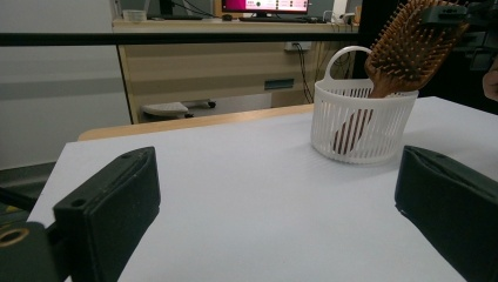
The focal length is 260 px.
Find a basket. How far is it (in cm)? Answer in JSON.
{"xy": [358, 123], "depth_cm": 31.2}
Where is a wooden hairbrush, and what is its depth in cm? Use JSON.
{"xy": [414, 46], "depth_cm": 31.2}
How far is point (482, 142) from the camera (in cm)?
41.2
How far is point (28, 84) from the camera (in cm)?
111.1
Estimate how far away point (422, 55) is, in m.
0.310
